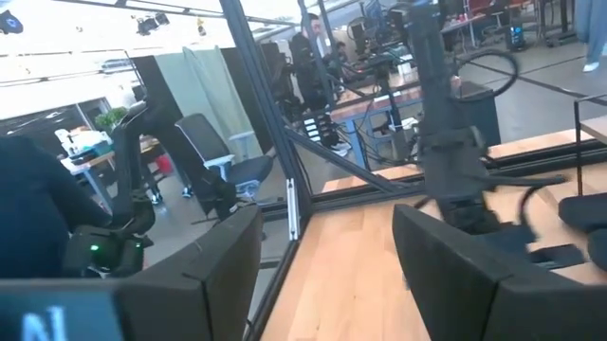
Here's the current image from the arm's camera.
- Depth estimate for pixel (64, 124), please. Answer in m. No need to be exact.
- 3.44 meters.
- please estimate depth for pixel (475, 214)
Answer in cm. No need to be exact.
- 34 centimeters.
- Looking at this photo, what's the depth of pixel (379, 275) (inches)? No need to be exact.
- 20 inches.
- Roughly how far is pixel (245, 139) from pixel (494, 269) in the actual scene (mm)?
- 3307 millimeters.
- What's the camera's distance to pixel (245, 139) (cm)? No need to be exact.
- 329 centimeters.
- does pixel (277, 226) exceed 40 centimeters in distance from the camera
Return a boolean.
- True
